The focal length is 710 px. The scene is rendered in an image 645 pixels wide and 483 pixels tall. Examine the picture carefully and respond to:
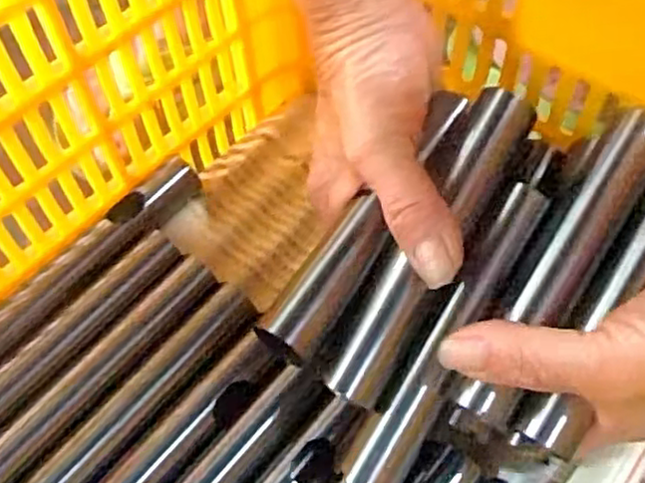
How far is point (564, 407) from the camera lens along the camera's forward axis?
26.5 centimetres

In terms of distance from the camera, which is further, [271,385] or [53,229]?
[53,229]

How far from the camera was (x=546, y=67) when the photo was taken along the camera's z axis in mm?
324

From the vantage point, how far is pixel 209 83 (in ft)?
1.33

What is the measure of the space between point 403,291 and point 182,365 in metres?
0.12

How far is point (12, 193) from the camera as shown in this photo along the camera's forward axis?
339 mm

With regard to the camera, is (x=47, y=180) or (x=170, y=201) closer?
(x=47, y=180)

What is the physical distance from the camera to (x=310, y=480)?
308mm

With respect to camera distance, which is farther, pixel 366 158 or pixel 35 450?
pixel 35 450

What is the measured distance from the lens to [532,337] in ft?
0.82

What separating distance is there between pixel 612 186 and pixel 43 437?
0.891 feet

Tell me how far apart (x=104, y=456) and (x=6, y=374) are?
67 mm

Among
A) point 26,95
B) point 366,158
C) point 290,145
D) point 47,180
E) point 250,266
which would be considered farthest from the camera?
point 290,145

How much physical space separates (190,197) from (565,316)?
0.728 ft

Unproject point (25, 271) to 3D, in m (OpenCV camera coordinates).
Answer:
(-0.156, 0.016, 0.372)

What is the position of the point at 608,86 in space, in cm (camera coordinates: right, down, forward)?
(12.5, -6.8, 31.3)

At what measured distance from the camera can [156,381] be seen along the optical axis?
33.9 centimetres

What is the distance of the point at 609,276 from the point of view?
279 mm

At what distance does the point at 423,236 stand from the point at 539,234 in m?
0.05

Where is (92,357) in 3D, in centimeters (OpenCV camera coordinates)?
(-11.3, 5.7, 34.7)

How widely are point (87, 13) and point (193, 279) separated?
137 mm

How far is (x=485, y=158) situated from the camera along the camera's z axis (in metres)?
0.29

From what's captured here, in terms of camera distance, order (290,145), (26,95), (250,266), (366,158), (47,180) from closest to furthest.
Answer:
(366,158)
(26,95)
(47,180)
(250,266)
(290,145)
